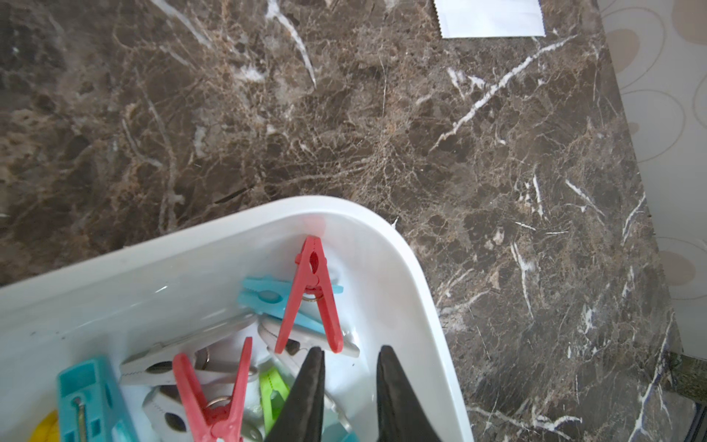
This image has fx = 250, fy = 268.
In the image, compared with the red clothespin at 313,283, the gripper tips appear lower.
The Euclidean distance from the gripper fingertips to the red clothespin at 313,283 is 0.041 m.
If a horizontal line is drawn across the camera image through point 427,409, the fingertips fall above it.
